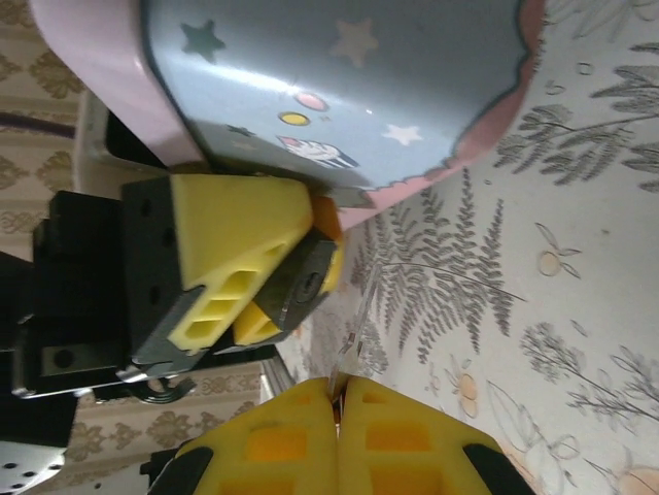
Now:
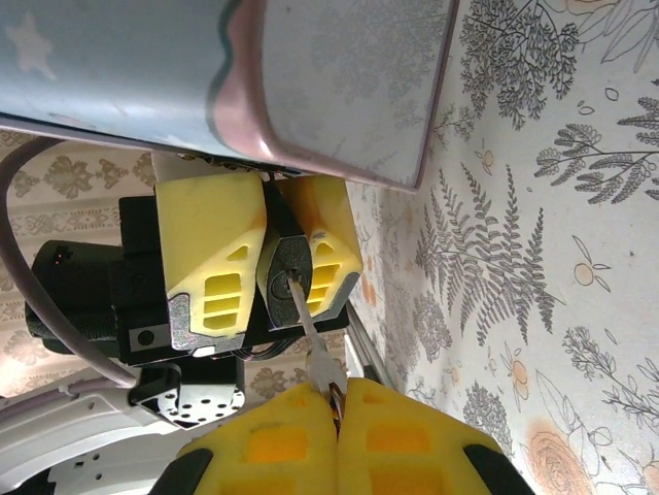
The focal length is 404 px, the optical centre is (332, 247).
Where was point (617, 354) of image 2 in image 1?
[586, 347]
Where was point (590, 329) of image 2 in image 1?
[554, 324]
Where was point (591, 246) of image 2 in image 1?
[558, 232]
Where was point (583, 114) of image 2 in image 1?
[552, 95]
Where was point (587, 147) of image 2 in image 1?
[556, 128]
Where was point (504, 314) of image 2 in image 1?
[451, 323]
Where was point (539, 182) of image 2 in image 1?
[498, 172]
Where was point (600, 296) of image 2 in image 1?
[568, 285]
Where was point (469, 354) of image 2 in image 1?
[407, 375]
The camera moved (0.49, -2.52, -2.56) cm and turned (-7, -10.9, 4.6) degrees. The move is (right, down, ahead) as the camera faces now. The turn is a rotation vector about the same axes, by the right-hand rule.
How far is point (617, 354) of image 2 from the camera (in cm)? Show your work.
In image 1: (586, 347)
Lens distortion: small
Without the rotation = (586, 347) rotated by (7, 10.9, -4.6) degrees = (709, 281)
Parallax in x = 709 - 617 = 92 px
Pixels from centre = 709 - 332 = 377 px
Depth = (focal length * move right - pixels from centre * move ahead) / parallax = (404 * 0.49 - 377 * (-2.56)) / 92 = (197.96 - (-965.12)) / 92 = 1163.08 / 92 = 12.6 cm
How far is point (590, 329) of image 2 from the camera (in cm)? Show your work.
In image 1: (554, 324)
Lens distortion: small
Without the rotation = (554, 324) rotated by (7, 10.9, -4.6) degrees = (667, 257)
Parallax in x = 667 - 590 = 77 px
Pixels from centre = 667 - 332 = 335 px
Depth = (focal length * move right - pixels from centre * move ahead) / parallax = (404 * 0.49 - 335 * (-2.56)) / 77 = (197.96 - (-857.6)) / 77 = 1055.56 / 77 = 13.7 cm
